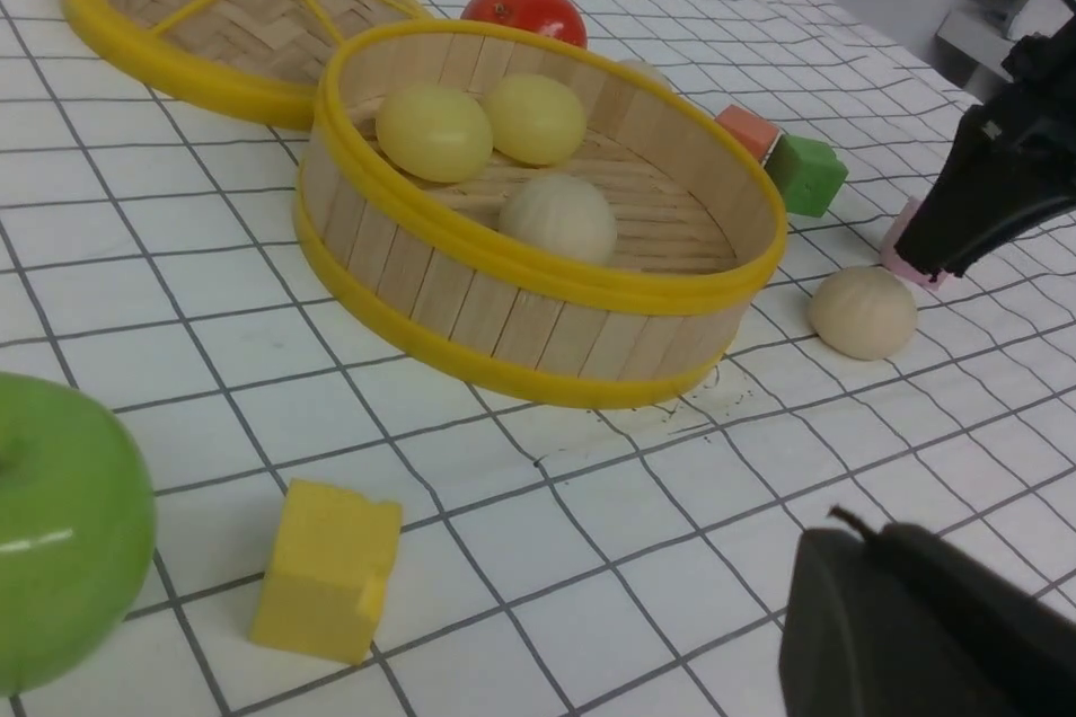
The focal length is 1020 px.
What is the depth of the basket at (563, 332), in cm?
42.8
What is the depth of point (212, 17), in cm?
53.0
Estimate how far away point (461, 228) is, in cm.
38.0
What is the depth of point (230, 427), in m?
0.357
